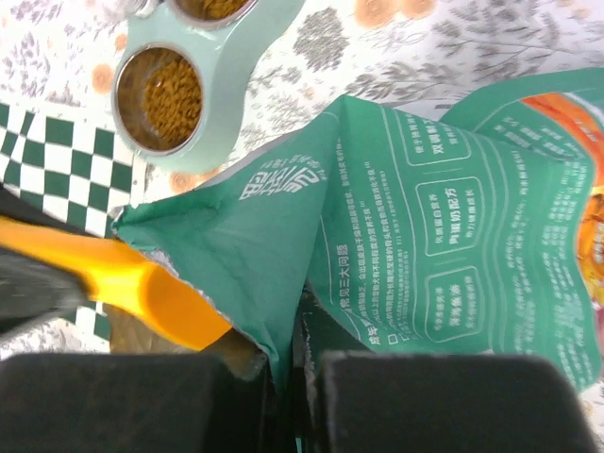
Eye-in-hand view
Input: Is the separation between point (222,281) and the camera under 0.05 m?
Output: no
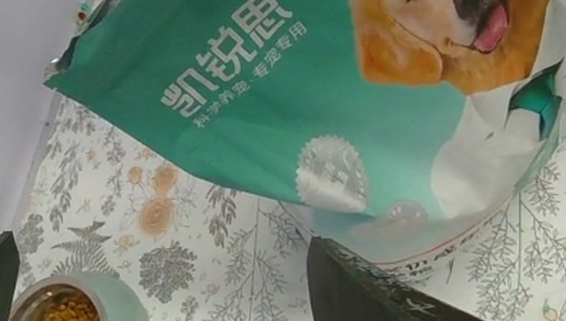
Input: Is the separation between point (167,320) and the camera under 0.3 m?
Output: no
